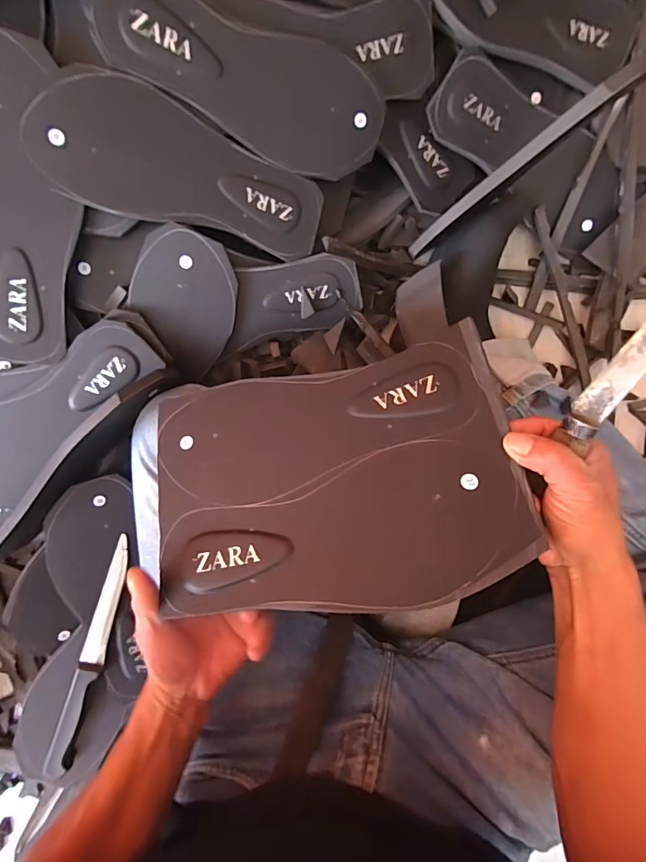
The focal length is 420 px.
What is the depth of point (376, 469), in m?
0.296
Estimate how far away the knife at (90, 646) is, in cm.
45.2
